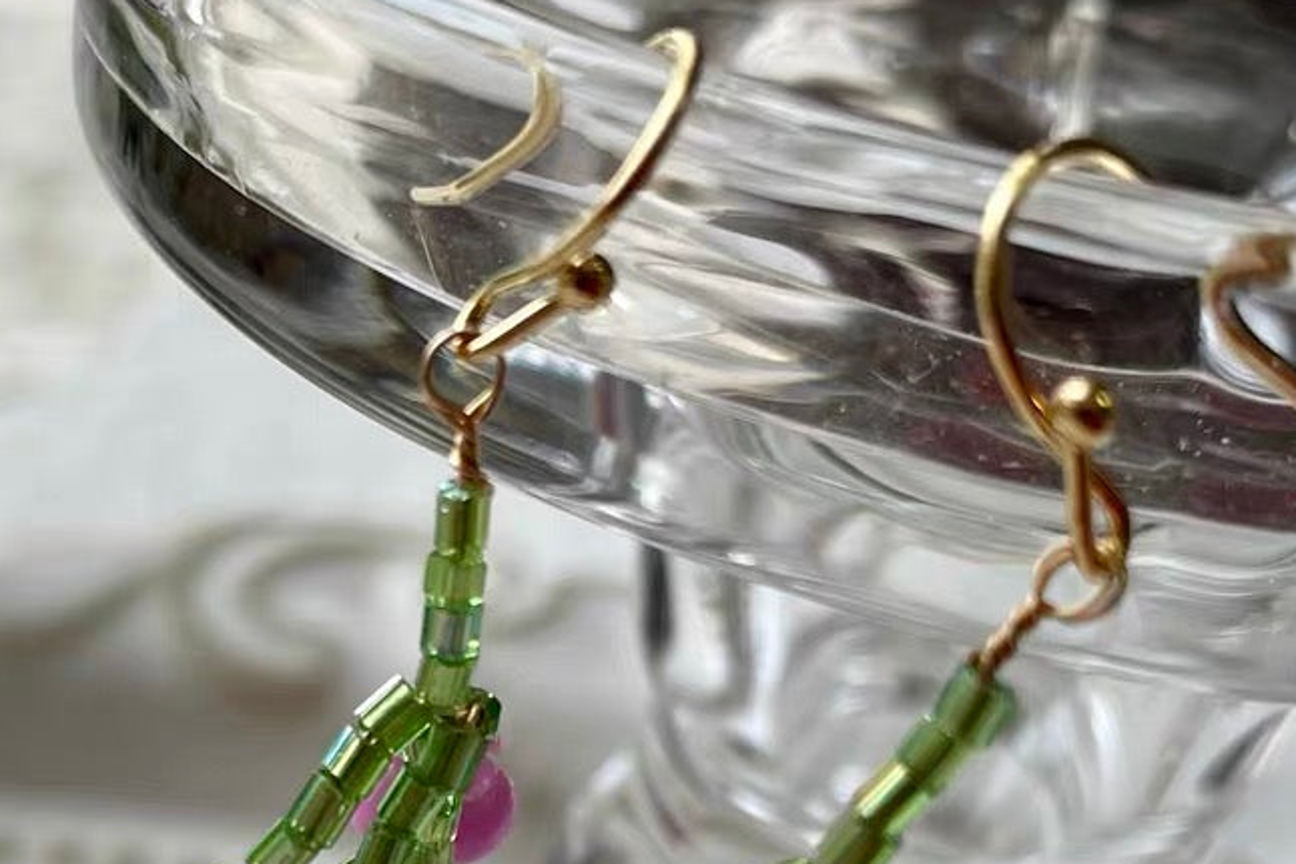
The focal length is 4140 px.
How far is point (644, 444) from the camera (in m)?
0.165
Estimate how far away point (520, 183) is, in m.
0.152
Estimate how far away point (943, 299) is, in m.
0.149
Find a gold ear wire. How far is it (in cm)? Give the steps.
Position in the image: (1094, 405)
Edges: (1104, 616), (1136, 169)
Apparent size = sqrt((1136 - 1104)^2 + (616 - 169)^2) = 448 px
Real size ≈ 1.6 cm
Distance = focal length * real size / apparent size = 4140 * 1.6 / 448 = 14.8 cm
